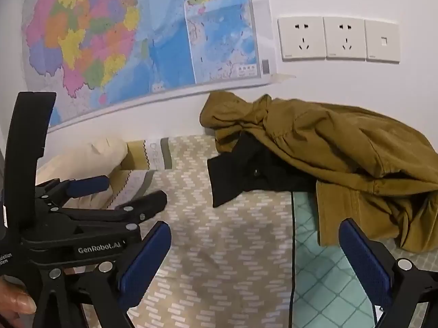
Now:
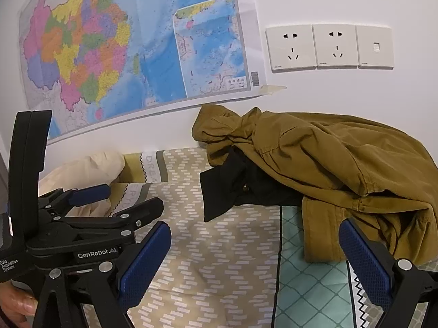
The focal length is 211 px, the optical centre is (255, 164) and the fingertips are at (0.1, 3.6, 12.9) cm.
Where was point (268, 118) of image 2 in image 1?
[280, 103]
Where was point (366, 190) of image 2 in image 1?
[383, 170]
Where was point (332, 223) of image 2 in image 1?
[347, 206]
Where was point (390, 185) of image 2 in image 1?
[406, 165]
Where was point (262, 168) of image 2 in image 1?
[275, 152]
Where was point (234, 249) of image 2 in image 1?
[247, 234]
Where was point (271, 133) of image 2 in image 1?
[285, 117]
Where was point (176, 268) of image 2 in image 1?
[184, 255]
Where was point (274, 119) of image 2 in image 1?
[286, 104]
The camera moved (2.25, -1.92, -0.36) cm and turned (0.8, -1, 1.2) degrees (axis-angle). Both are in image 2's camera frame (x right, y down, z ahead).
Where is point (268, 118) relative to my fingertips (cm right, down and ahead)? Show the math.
In image 1: (280, 103)
Lens distortion: too large to triangulate
Depth ≈ 31.7 cm
Right of the camera ≈ 2.0 cm
Down from the camera ≈ -7.2 cm
Offset = (right, down, depth) - fingertips = (2.0, -7.2, 31.7) - (0.1, 3.6, 12.9) = (1.9, -10.8, 18.8) cm
Would the fingertips close on that exact spot? no
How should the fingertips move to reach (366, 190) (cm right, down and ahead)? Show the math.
In image 1: (383, 170)
Lens distortion: too large to triangulate
Depth ≈ 18.4 cm
Right of the camera ≈ 10.9 cm
Down from the camera ≈ 2.5 cm
Offset = (right, down, depth) - fingertips = (10.9, 2.5, 18.4) - (0.1, 3.6, 12.9) = (10.8, -1.1, 5.5) cm
Would the fingertips close on that exact spot? no
